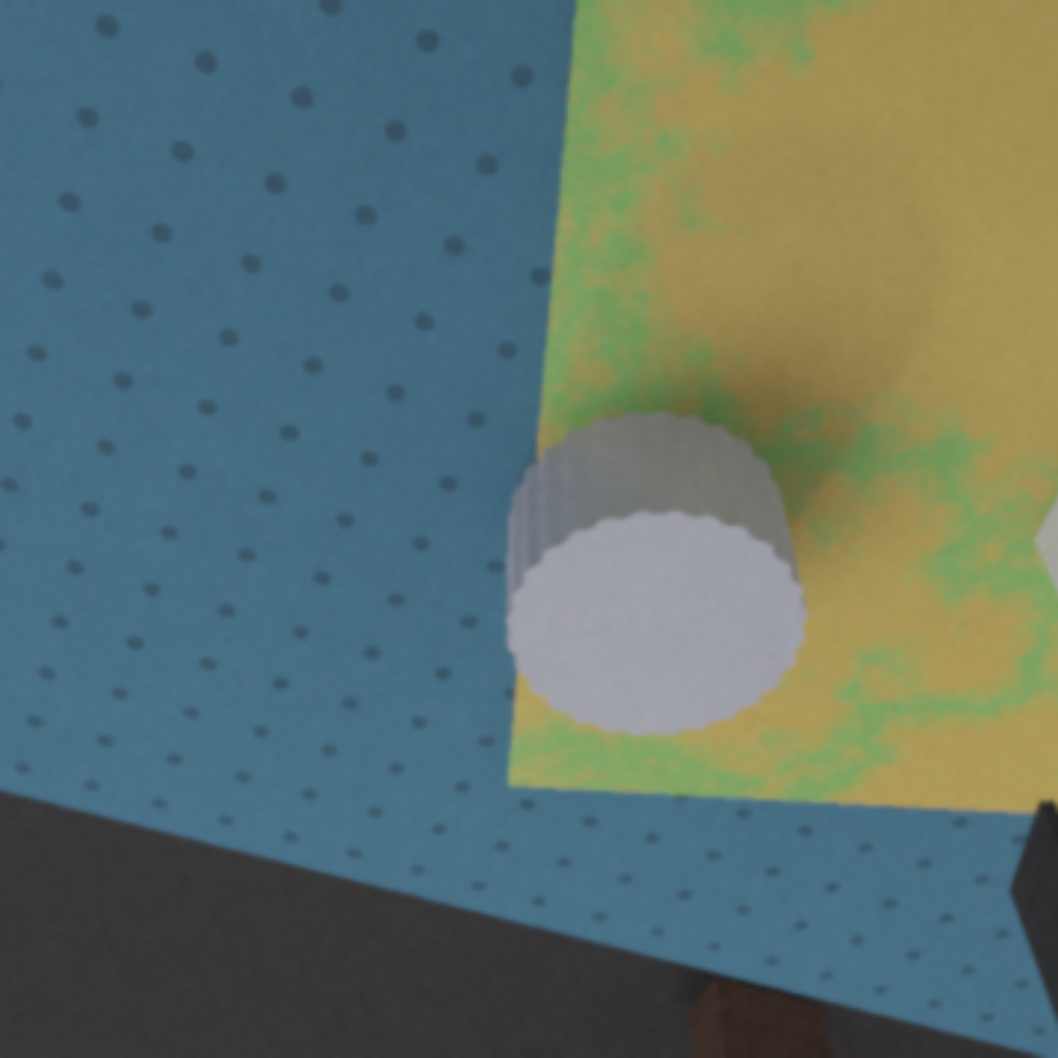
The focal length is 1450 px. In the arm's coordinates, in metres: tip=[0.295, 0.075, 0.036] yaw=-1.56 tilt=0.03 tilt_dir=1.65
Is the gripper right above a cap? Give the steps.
Cap: pixel (650, 574)
Going straight down, the gripper lands at: (495, 353)
Gap right in the picture ≈ 0.020 m
Gap up in the picture ≈ -0.018 m
Picture right, in the arm's axes = (cos(yaw), sin(yaw)) = (cos(-1.56), sin(-1.56)) = (0.011, -1.000)
Picture up, in the arm's axes = (-sin(yaw), cos(yaw)) = (1.000, 0.011)
Move = gap right · picture right + gap up · picture up = 0.020 · (0.011, -1.000) + (-0.018) · (1.000, 0.011) = (-0.018, -0.020) m
New position = tip + move = (0.295, 0.075) + (-0.018, -0.020) = (0.277, 0.055) m
Length of the move = √((-0.018)² + (-0.020)²) = 0.027 m
Lined up (within 0.02 m)? 0.027 ≥ 0.02, so no
